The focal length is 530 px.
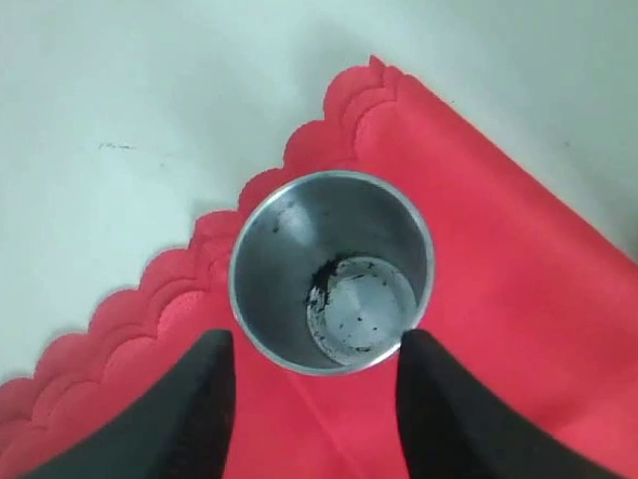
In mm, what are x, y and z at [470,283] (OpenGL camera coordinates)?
(71, -21, -251)

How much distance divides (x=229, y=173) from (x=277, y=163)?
0.099 ft

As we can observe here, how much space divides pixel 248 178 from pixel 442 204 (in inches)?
4.58

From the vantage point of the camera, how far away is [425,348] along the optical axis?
0.106 m

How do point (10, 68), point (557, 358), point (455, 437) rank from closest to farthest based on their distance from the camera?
point (455, 437) < point (557, 358) < point (10, 68)

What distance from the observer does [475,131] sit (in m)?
0.266

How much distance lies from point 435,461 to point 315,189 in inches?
5.40

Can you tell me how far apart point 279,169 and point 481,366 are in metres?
0.150

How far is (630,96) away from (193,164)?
9.60 inches

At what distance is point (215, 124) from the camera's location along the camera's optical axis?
333mm

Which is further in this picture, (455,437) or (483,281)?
(483,281)

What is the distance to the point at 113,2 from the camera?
0.391 m

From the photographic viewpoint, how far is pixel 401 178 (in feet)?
0.894

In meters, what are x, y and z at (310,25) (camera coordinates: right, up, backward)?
(-0.005, 0.138, -0.341)

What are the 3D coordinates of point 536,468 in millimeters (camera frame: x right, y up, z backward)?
(27, -29, -69)

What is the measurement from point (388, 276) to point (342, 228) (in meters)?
0.041

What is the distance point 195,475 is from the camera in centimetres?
8.7

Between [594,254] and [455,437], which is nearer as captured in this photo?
[455,437]

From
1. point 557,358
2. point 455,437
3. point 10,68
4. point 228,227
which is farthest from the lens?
point 10,68

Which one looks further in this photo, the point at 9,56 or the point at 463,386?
the point at 9,56

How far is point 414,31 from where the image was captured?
320 mm

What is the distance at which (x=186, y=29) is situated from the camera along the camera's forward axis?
1.198ft

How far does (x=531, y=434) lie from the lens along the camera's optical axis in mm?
78
